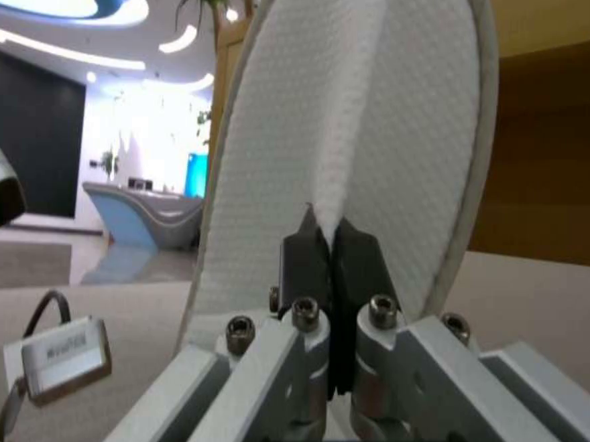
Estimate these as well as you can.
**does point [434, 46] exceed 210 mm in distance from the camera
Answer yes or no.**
no

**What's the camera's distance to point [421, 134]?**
roughly 146 mm

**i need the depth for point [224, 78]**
roughly 516 mm

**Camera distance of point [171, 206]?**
roughly 5462 mm

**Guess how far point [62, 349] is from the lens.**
roughly 174 mm

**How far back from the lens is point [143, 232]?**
roughly 5402 mm

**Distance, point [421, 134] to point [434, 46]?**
roughly 30 mm

